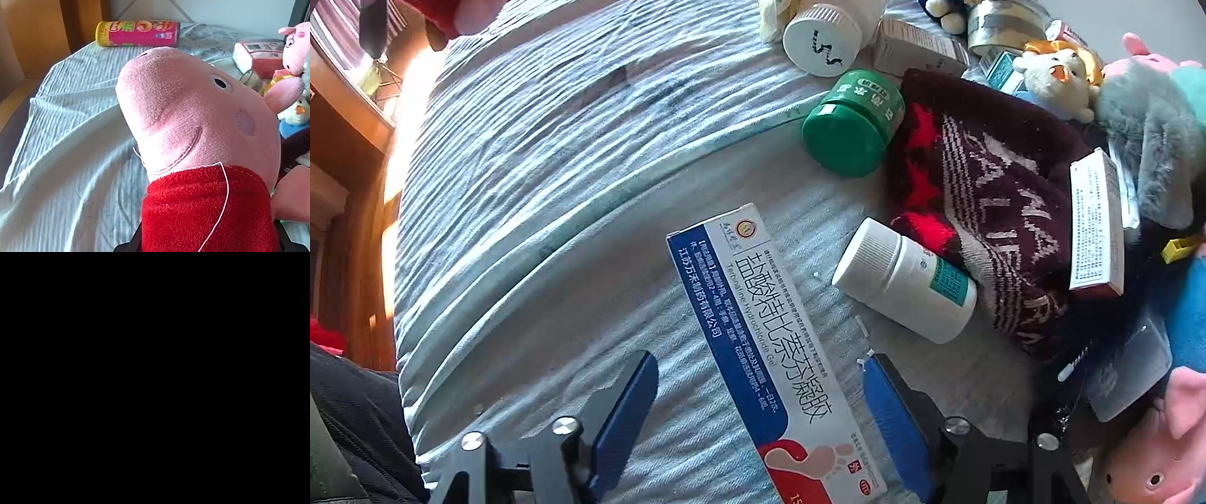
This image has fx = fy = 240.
please estimate depth for the bed at (62, 190)
The depth is 13 in.
Compute the depth of the pig plush at (205, 190) in camera coordinates.
4 in.
I'm wondering how far the pig plush at (205, 190) is from the bed at (62, 190).
12 in or so.
So how far away from us is the point at (276, 138) in this picture?
Around 5 in.
What distance is the point at (94, 50) from the camera at?
I'd estimate 24 in.
Depth to the point at (22, 194), please.
Roughly 13 in.
How far from the point at (94, 50) is the point at (158, 35)?
approx 7 in
Give me the range from the camera to the point at (158, 35).
Estimated at 22 in.
